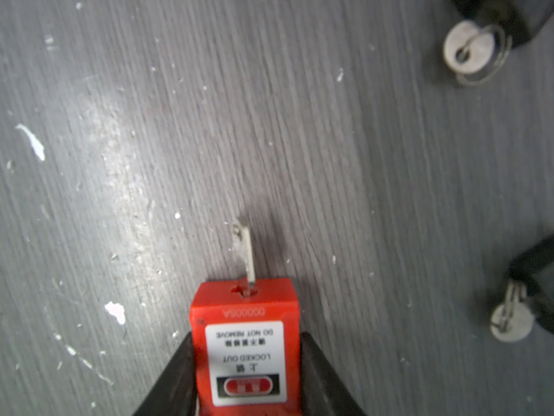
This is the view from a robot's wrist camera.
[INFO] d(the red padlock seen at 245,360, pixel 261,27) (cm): 11.6
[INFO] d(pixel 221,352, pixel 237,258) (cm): 3.3
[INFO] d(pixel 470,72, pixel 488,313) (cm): 9.3
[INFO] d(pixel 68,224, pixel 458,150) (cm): 16.4
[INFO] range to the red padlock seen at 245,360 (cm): 8.1
